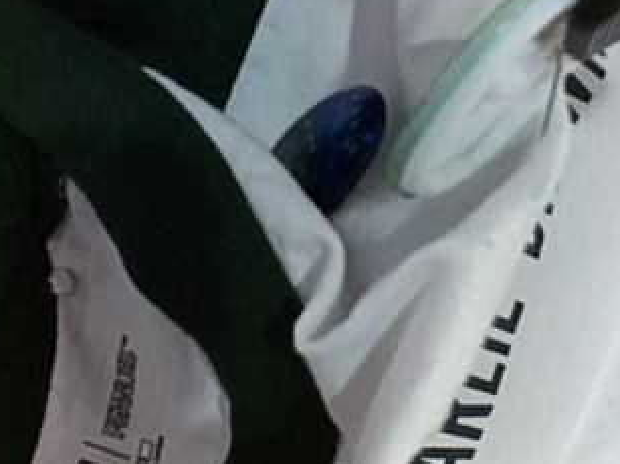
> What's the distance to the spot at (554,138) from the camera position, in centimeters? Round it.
9 centimeters or so.
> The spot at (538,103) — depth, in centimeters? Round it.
9 centimeters.
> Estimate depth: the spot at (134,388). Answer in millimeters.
I'd estimate 159 millimeters.
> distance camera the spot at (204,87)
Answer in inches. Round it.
Close to 7 inches.
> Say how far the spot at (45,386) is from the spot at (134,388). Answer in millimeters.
approx 22 millimeters
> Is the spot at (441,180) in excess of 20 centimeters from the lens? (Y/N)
N
